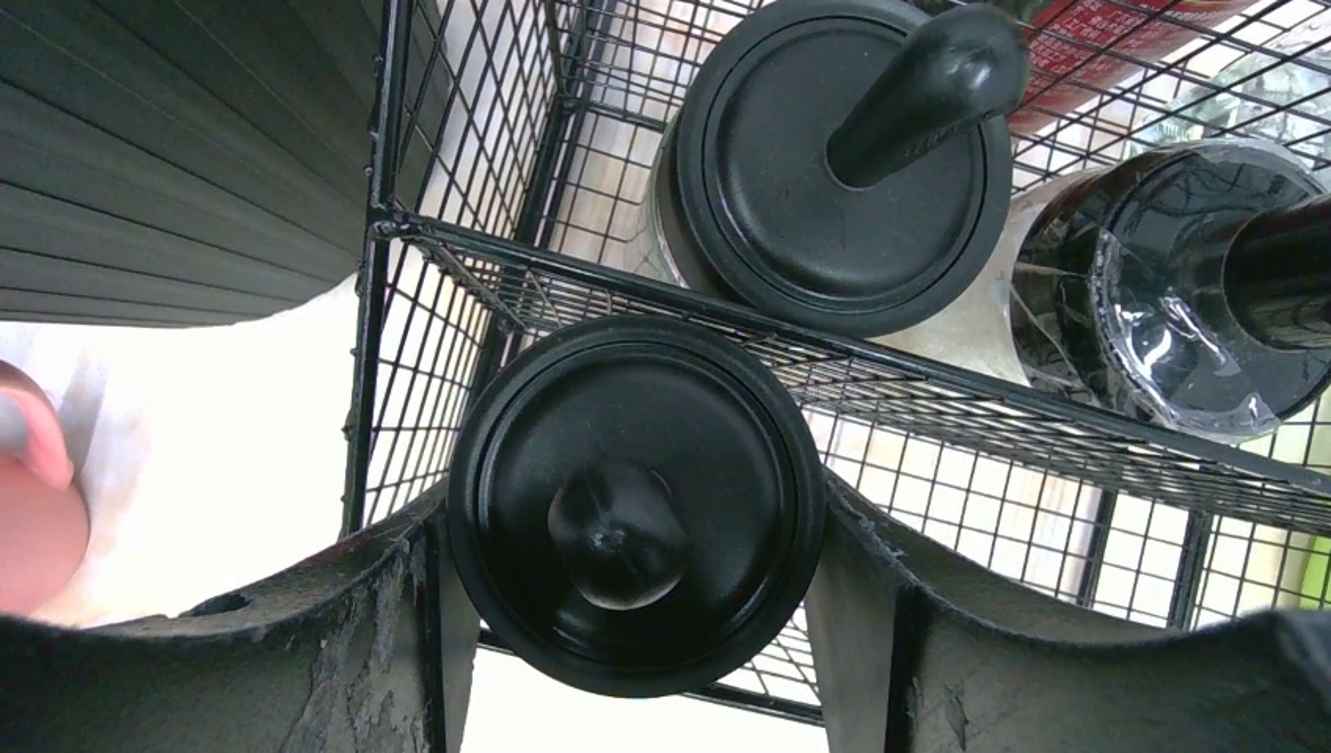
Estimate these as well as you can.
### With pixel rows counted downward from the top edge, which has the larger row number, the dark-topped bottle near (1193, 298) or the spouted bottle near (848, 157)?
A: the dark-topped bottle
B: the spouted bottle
A

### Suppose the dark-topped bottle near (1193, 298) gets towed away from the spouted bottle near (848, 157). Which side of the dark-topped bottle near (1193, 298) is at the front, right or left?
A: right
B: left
A

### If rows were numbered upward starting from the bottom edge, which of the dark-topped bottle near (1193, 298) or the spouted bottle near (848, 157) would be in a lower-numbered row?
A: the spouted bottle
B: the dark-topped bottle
B

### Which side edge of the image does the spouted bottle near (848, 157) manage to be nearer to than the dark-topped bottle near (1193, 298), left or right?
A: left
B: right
A

